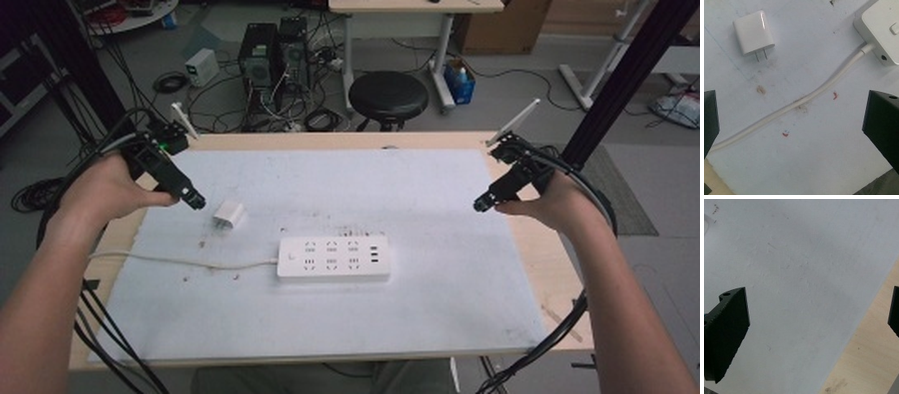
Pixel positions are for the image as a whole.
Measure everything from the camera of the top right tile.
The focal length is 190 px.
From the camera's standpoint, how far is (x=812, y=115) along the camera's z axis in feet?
0.98

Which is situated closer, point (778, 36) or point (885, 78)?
point (778, 36)

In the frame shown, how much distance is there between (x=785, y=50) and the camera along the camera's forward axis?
28.5 centimetres

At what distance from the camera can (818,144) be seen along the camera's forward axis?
30.5 cm

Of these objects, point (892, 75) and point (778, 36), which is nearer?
point (778, 36)

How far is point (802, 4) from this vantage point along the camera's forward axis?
0.28 meters

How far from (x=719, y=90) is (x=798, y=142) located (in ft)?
0.49

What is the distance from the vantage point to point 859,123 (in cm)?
30.7

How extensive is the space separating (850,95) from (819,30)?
0.358ft

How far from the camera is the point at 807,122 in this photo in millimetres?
299

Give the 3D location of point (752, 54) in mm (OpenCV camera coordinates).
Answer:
(-76, -66, 282)

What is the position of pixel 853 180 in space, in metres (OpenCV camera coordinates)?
(0.082, 0.134, 0.315)

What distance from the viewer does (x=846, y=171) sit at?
1.026ft

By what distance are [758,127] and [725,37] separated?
0.492 ft

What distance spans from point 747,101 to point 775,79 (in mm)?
56

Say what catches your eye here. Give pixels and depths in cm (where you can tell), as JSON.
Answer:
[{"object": "cord", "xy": [798, 102]}, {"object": "charger plug", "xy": [753, 31], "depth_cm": 25.7}]

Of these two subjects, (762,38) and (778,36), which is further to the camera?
(778,36)

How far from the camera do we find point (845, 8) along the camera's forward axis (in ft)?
0.95
